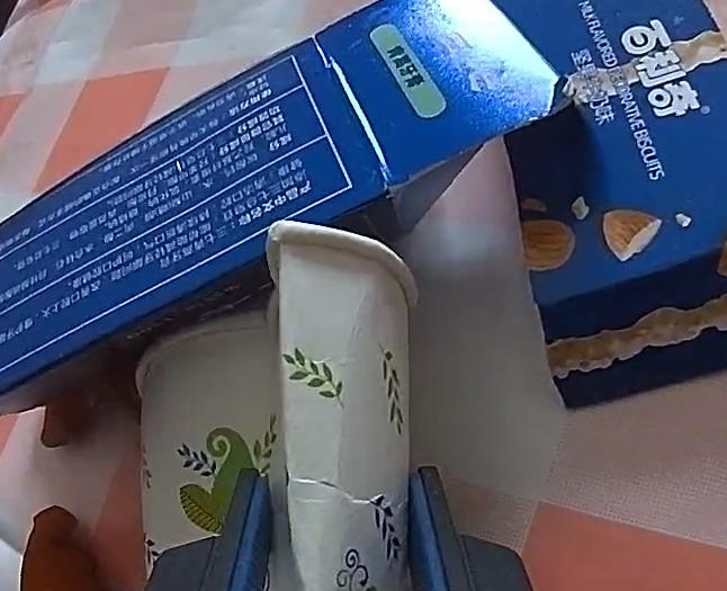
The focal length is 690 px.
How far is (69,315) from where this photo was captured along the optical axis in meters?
0.132

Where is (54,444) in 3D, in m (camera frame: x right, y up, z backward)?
(-0.093, -0.044, -0.191)

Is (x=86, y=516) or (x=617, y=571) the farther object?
(x=86, y=516)

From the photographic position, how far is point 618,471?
12.1 centimetres

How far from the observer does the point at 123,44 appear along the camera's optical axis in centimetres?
27.0

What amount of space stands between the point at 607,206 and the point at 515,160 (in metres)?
0.023

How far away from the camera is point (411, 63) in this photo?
5.29 inches

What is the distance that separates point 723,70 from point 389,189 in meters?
0.074

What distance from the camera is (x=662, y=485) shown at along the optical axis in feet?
0.380

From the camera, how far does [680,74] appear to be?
128 mm

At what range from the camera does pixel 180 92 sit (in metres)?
0.236

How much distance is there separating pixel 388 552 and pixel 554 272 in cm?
5.7

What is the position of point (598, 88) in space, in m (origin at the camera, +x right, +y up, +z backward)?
(0.049, 0.044, -0.136)

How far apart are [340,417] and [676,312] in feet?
0.204

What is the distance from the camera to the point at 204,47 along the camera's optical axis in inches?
9.40

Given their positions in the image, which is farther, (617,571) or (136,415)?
(136,415)

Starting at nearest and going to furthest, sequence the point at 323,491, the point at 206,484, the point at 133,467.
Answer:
1. the point at 323,491
2. the point at 206,484
3. the point at 133,467
